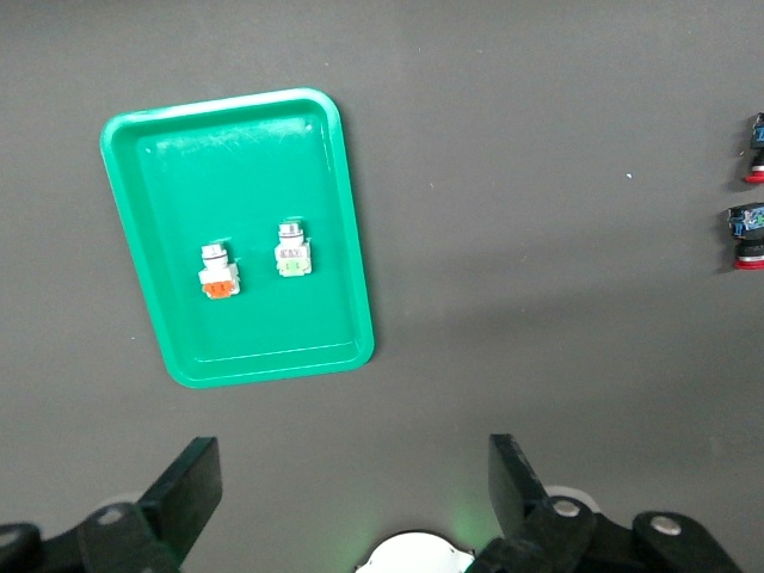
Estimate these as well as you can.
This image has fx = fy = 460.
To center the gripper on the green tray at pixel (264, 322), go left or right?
left
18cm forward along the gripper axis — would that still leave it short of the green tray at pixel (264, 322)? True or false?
true
